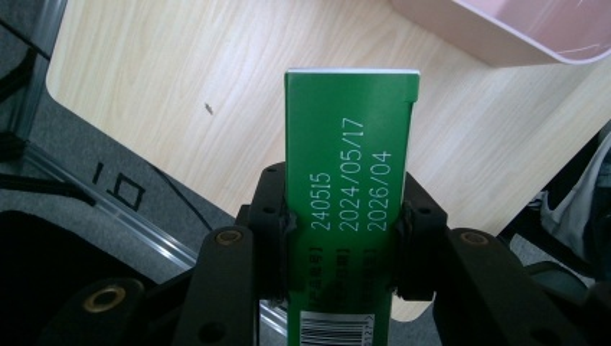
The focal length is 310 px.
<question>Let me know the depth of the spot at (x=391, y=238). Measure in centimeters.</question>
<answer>8.3 centimeters.</answer>
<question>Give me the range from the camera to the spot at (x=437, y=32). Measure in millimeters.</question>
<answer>317 millimeters.</answer>
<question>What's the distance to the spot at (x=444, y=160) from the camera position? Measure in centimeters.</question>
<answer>36.1 centimeters.</answer>
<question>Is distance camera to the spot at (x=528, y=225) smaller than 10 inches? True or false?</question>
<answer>False.</answer>
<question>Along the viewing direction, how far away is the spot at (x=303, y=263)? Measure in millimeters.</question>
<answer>85 millimeters.</answer>
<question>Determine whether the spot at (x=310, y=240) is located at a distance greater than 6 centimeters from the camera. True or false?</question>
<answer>True.</answer>
